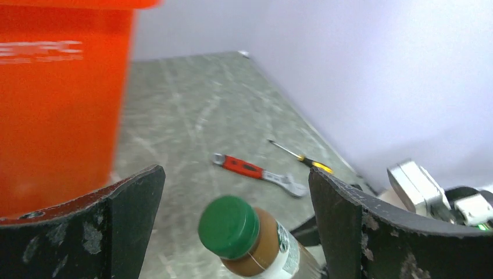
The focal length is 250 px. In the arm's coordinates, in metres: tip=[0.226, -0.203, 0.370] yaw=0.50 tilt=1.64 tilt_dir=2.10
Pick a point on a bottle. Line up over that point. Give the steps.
Bottle: at (259, 251)
Going straight down, the gripper lands at: (212, 205)
Gap right in the picture: about 0.038 m
Gap up in the picture: about -0.025 m
Picture right, in the arm's axes = (cos(yaw), sin(yaw)) = (cos(0.50), sin(0.50)) = (0.878, 0.479)
Picture up, in the arm's axes = (-sin(yaw), cos(yaw)) = (-0.479, 0.878)
Move = gap right * picture right + gap up * picture up = 0.038 * (0.878, 0.479) + (-0.025) * (-0.479, 0.878) = (0.045, -0.004) m
New position = tip + move = (0.226, -0.203) + (0.045, -0.004) = (0.271, -0.207) m
Length of the move = sqrt(0.045^2 + (-0.004)^2) = 0.045 m
Lined up before moving (within 0.02 m)? 0.045 >= 0.02, so no
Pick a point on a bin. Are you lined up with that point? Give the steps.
Bin: at (65, 37)
Going straight down, the gripper lands at: (212, 205)
Gap right in the picture: about -0.145 m
Gap up in the picture: about 0.116 m
Picture right, in the arm's axes = (cos(yaw), sin(yaw)) = (cos(0.50), sin(0.50)) = (0.878, 0.479)
Picture up, in the arm's axes = (-sin(yaw), cos(yaw)) = (-0.479, 0.878)
Move = gap right * picture right + gap up * picture up = -0.145 * (0.878, 0.479) + 0.116 * (-0.479, 0.878) = (-0.183, 0.032) m
New position = tip + move = (0.226, -0.203) + (-0.183, 0.032) = (0.043, -0.171) m
Length of the move = sqrt((-0.183)^2 + 0.032^2) = 0.186 m
Lined up (within 0.02 m)? 0.186 >= 0.02, so no
